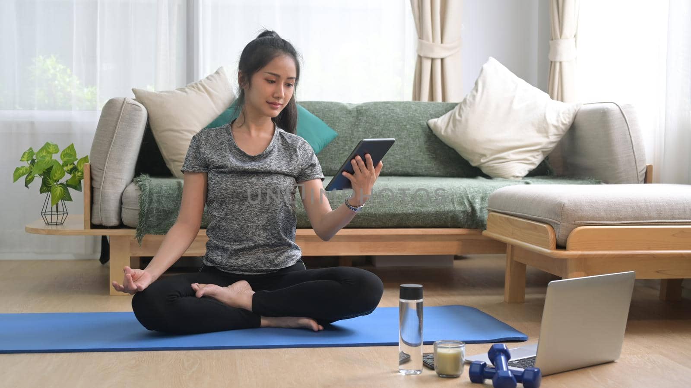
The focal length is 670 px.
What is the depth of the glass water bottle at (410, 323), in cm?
148.1
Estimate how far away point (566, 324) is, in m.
1.531
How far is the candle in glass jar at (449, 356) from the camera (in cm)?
149.8
